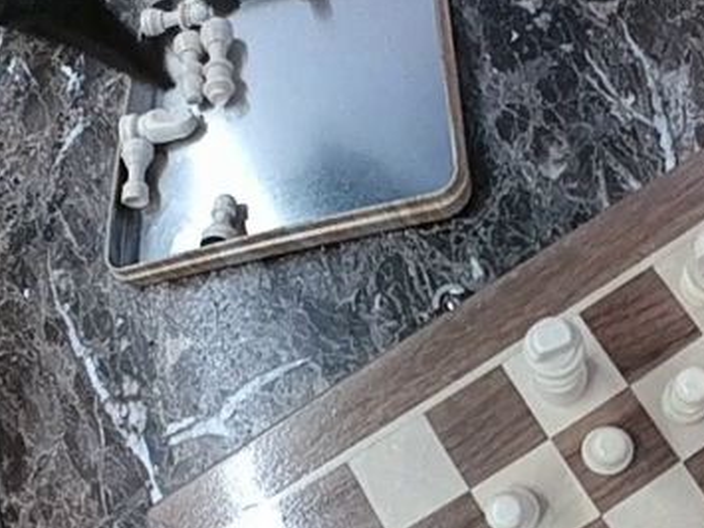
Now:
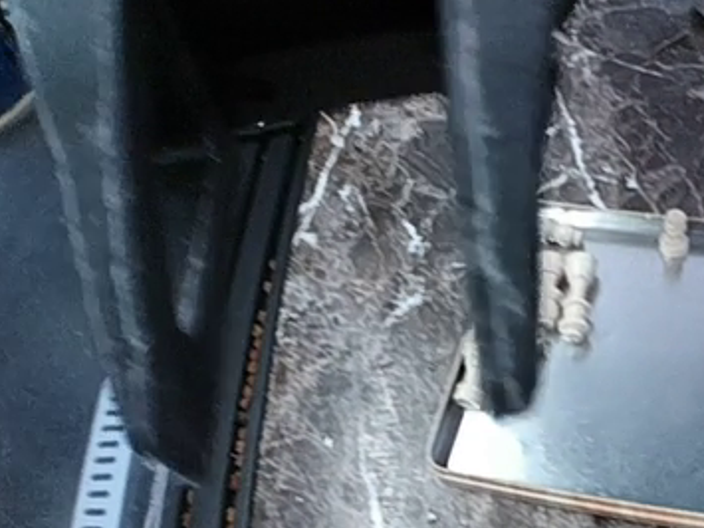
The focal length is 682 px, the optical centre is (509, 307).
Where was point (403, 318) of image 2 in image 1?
[69, 151]
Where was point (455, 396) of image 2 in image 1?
[122, 198]
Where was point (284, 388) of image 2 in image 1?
out of view
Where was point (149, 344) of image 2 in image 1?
out of view
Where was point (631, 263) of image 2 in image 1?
[264, 13]
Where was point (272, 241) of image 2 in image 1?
out of view
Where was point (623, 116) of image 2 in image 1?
out of view
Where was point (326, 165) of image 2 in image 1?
out of view
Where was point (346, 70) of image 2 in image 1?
moved
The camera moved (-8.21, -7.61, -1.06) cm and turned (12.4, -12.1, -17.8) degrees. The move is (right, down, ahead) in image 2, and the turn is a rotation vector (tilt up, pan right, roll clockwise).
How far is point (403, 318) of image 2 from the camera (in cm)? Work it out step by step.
In image 1: (69, 151)
Lens distortion: too large to triangulate
Estimated depth ≈ 37.9 cm
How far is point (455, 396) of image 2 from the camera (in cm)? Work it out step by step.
In image 1: (122, 198)
Lens distortion: too large to triangulate
Estimated depth ≈ 33.6 cm
